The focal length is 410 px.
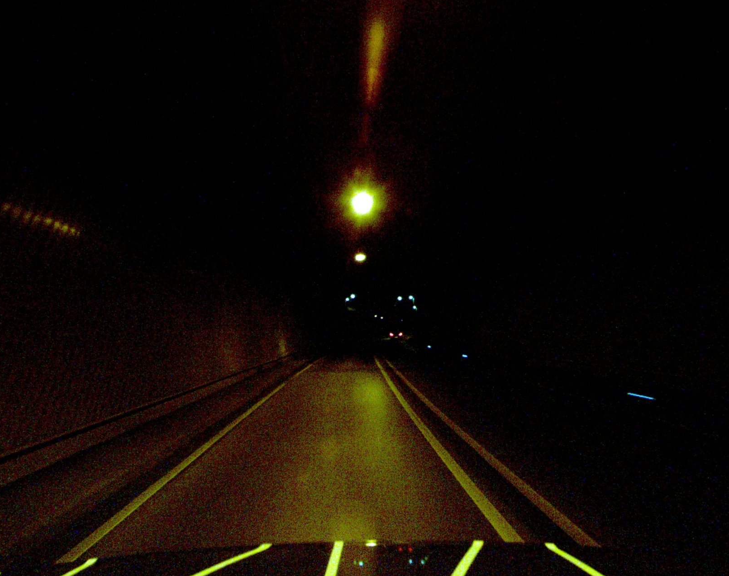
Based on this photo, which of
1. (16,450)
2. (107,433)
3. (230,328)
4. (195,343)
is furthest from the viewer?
(230,328)

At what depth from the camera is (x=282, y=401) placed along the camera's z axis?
32.1 ft

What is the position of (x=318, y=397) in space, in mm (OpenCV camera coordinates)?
(-1209, 2778, 10191)

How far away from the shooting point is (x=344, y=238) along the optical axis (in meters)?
13.8

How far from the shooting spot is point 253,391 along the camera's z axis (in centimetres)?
1052

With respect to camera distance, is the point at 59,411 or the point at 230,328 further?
the point at 230,328

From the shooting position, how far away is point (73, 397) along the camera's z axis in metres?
4.73

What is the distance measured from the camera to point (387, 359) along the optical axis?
19.9 m

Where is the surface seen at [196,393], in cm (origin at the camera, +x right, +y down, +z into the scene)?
(-367, 227, 852)

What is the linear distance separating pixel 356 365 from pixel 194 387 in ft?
31.1

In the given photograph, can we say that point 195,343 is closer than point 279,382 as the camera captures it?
Yes

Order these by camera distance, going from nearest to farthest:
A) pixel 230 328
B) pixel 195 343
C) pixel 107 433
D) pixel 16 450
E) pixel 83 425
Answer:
pixel 16 450
pixel 83 425
pixel 107 433
pixel 195 343
pixel 230 328

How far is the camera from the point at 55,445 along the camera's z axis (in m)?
4.31

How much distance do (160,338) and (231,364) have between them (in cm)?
424

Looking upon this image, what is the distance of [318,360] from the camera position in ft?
73.2

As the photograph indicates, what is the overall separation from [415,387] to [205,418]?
210 inches

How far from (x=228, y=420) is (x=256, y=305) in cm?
757

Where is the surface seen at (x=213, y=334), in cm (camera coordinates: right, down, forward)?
(-381, 115, 1000)

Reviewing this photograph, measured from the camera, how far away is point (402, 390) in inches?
407

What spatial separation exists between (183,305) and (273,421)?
123 inches

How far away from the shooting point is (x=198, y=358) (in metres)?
8.89

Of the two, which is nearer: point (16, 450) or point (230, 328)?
point (16, 450)

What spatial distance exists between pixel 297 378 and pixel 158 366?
7.68m
